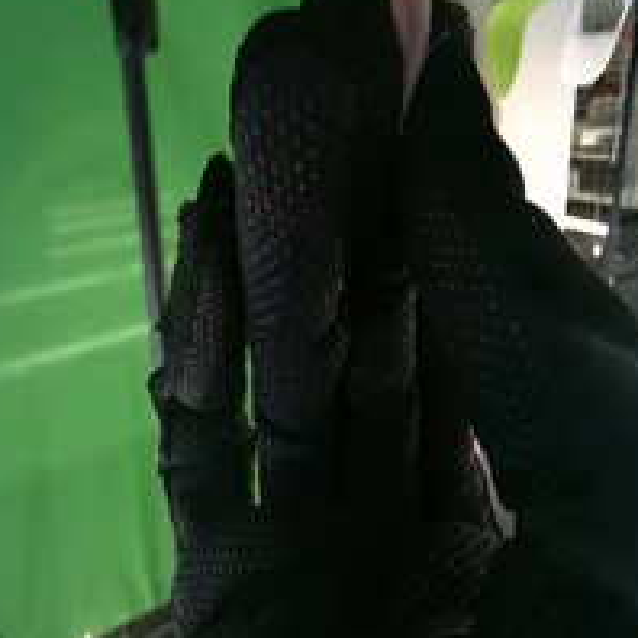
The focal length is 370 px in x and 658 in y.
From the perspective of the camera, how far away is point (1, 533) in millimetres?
1093

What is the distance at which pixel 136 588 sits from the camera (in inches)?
51.39

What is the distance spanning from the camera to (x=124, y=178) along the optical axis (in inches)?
41.61

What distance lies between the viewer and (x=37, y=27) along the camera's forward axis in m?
0.924

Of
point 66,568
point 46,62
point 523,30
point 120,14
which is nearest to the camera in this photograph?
point 120,14

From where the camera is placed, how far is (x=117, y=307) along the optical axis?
1.112 metres

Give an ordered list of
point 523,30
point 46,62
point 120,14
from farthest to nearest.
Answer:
point 523,30 > point 46,62 > point 120,14

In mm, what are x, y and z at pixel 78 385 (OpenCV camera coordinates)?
(-721, 112, 1107)

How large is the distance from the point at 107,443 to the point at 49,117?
1.844 feet

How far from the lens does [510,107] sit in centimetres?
242.7

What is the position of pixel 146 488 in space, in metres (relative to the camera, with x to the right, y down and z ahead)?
(-0.588, 0.325, 1.256)

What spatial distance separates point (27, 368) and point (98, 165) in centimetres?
38.4

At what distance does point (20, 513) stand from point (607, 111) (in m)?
5.761

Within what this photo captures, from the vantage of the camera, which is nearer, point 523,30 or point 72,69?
point 72,69

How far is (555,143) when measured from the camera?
261.1 centimetres

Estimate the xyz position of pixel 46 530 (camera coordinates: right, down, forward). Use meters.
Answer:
(-0.842, 0.367, 1.143)

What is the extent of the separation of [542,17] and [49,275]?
2.772 meters

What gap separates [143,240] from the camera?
346mm

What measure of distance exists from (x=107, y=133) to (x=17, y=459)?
598 mm

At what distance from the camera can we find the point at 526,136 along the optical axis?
2.508 metres

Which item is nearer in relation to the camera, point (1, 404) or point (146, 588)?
point (1, 404)

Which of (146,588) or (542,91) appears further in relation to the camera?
(542,91)

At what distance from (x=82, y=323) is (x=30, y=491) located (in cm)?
32.9
